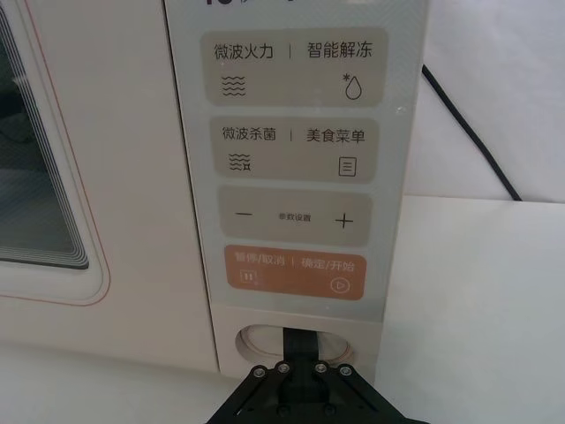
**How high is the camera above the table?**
It's 18.0 cm up.

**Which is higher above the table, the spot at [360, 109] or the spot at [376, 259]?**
It's the spot at [360, 109].

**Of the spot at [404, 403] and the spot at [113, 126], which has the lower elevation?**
The spot at [404, 403] is lower.

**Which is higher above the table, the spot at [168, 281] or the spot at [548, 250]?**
The spot at [168, 281] is higher.

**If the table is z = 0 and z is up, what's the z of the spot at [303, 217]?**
Its height is 11.6 cm.

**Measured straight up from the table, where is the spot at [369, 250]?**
It's 10.4 cm up.

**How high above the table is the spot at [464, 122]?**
Its height is 8.7 cm.

